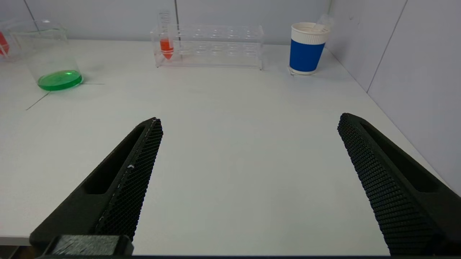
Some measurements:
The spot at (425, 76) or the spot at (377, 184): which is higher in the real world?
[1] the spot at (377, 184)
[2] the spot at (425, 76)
[1] the spot at (377, 184)
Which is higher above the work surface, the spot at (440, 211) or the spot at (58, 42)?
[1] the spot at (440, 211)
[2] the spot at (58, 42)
[1] the spot at (440, 211)
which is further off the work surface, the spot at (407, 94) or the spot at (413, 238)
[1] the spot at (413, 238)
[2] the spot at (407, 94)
[1] the spot at (413, 238)
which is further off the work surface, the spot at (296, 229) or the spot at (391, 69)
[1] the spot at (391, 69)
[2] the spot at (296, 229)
[1] the spot at (391, 69)
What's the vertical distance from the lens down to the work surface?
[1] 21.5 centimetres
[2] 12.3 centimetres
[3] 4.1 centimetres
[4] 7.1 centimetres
[1] 21.5 centimetres
